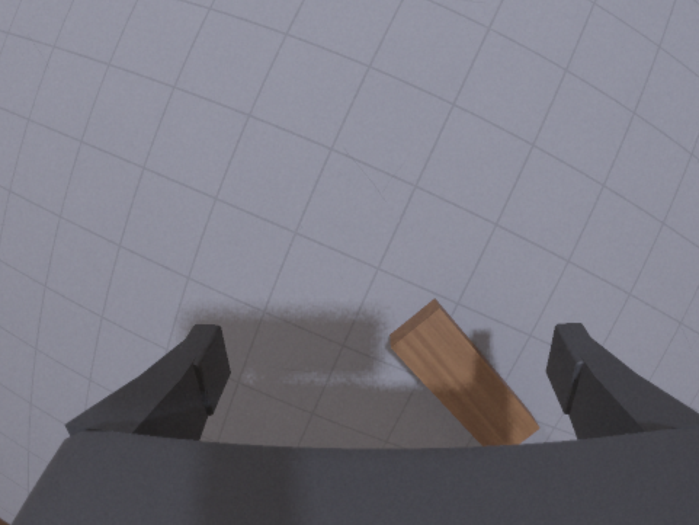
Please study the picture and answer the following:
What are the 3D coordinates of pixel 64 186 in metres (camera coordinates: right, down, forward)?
(-0.152, -0.041, 0.221)

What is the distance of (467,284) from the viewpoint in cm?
22.0

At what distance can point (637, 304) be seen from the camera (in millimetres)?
217

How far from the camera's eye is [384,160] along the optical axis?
0.211 metres

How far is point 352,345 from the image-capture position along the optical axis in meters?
0.228

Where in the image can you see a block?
(462, 377)

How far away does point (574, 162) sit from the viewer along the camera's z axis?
0.205 m

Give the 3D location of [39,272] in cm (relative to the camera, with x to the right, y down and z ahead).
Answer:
(-17.6, 0.4, 23.1)

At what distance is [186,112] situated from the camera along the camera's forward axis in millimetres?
211

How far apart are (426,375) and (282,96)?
5.65 inches

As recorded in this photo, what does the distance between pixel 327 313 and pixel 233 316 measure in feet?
0.154

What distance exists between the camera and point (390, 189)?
21.3cm

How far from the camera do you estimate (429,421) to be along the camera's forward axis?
0.234 m

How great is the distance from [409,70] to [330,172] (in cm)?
5.9
